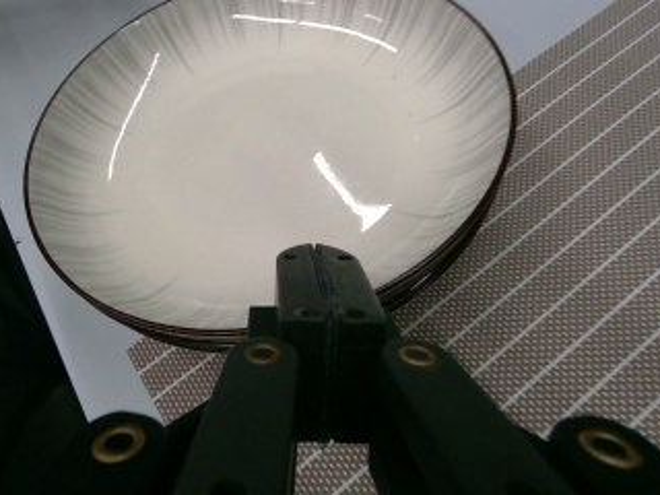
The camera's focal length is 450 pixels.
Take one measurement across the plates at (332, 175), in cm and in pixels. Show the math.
Physical size: about 17.3 cm
Opposite edges: (27, 175), (500, 175)
Apparent size = 500 - 27 = 473 px
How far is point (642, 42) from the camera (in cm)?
21.2
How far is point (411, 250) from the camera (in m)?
0.161
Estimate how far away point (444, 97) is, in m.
0.182
